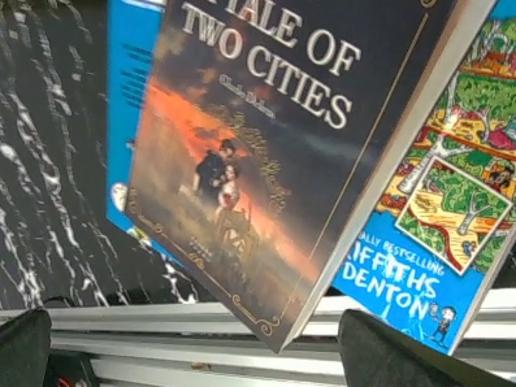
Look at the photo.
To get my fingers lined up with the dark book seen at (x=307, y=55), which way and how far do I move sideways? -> Around 4.8 cm right.
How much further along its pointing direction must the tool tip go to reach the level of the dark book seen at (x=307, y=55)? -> Approx. 11.9 cm.
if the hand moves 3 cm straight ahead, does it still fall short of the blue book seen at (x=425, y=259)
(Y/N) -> Y
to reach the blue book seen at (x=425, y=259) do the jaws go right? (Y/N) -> Y
